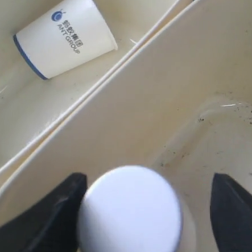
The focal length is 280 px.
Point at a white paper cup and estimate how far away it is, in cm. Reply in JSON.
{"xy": [65, 35], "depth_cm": 27.2}
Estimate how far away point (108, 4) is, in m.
0.323
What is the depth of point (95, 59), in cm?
31.8
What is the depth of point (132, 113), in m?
0.184
